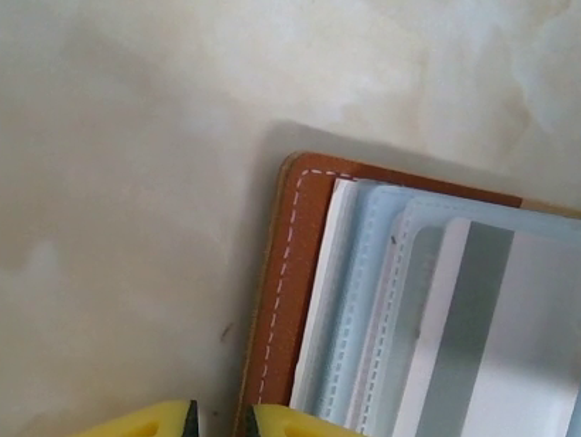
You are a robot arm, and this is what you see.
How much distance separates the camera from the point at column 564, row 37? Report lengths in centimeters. 12.9 cm
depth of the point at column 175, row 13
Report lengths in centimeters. 8.5 cm
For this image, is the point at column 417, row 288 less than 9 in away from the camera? yes
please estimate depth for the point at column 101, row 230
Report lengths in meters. 0.084 m
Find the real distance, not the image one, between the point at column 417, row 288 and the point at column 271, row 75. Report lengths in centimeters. 4.8 cm
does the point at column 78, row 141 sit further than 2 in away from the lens yes
